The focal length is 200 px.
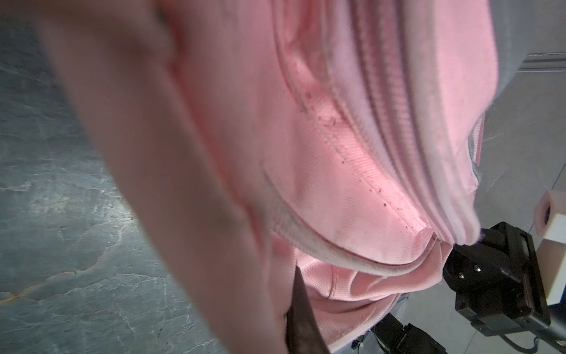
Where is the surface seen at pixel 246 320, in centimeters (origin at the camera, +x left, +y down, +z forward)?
(1.2, 4.8, 6.6)

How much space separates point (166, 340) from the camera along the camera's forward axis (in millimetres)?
185

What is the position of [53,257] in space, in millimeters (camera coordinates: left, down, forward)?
(141, 51, 121)

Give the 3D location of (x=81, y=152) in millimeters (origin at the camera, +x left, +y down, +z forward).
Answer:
(116, -8, 114)

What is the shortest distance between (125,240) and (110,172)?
51 mm

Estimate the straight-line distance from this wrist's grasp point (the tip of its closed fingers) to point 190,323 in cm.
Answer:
16.4

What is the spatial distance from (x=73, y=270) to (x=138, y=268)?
0.036 m

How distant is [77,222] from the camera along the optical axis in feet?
0.401

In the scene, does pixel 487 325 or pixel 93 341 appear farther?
pixel 487 325

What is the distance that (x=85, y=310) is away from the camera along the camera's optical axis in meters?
0.140

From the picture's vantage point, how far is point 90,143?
0.373 feet

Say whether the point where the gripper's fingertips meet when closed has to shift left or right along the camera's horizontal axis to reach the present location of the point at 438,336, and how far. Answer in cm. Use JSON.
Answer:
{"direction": "right", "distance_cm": 51.3}

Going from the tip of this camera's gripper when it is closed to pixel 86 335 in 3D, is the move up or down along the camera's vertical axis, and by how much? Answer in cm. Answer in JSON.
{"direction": "down", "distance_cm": 6.4}

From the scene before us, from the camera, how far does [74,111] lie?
10.5cm

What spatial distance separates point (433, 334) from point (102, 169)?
96.6 centimetres

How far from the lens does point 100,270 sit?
137mm

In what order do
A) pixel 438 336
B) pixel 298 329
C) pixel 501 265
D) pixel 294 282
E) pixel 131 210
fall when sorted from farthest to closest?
pixel 438 336 > pixel 501 265 > pixel 131 210 > pixel 294 282 > pixel 298 329

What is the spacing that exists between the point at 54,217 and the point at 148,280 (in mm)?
76

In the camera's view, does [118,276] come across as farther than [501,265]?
No

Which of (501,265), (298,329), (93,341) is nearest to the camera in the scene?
(298,329)

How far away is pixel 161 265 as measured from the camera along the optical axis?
16.0cm

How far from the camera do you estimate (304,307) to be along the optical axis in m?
0.069

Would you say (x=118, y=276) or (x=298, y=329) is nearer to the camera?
(x=298, y=329)

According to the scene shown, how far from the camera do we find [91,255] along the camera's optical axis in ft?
0.432

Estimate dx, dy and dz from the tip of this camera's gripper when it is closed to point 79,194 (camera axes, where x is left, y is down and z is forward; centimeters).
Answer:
(12.2, -3.6, 2.5)

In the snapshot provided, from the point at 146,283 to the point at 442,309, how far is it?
879mm

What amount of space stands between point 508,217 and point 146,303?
88.9cm
